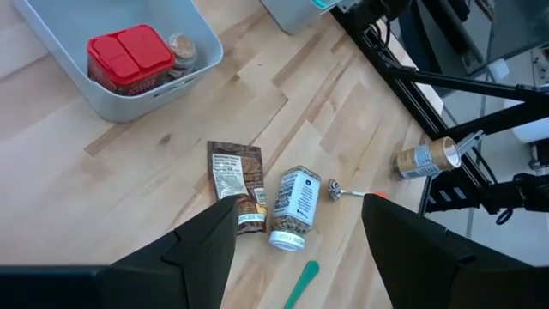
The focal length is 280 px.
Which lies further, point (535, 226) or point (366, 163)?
point (535, 226)

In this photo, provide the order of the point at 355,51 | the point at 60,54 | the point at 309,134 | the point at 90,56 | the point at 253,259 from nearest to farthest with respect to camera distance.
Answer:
the point at 90,56 < the point at 60,54 < the point at 253,259 < the point at 309,134 < the point at 355,51

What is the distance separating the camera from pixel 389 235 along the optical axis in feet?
0.284

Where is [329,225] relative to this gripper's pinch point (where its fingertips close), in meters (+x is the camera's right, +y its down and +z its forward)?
(0.073, 0.088, 0.325)

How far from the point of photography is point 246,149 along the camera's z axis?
15.21 inches

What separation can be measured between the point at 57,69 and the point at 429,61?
5.567 feet

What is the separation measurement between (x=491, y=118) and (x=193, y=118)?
62.9cm

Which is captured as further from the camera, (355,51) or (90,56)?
(355,51)

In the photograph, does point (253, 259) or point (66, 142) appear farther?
point (253, 259)

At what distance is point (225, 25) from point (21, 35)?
24.8 centimetres

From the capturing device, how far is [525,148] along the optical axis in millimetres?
3634

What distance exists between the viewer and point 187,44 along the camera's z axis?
310mm

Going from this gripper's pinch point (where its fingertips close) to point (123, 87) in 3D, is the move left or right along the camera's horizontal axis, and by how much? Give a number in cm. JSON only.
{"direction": "left", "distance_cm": 14.7}

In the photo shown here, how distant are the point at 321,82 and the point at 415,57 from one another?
1.374 meters

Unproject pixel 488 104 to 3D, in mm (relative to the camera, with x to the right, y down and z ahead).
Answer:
(2224, -555, 2888)

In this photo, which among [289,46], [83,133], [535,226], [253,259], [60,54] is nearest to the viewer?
[60,54]

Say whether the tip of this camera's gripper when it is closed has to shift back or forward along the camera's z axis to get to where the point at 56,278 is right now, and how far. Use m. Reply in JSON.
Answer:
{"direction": "back", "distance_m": 0.074}

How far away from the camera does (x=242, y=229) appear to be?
319 mm

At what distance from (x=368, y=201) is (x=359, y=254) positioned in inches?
15.37

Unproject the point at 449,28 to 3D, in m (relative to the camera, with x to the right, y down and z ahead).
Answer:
(0.584, -0.435, 0.933)

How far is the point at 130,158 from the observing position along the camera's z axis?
30.3 cm

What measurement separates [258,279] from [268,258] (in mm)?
28

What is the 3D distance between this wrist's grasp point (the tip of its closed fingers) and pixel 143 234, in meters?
0.242

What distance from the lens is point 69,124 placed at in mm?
280

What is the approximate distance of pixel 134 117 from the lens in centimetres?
30.5

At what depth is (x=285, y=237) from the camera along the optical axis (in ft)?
1.108

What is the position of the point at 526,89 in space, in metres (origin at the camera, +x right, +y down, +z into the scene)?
(0.483, -0.131, 0.533)
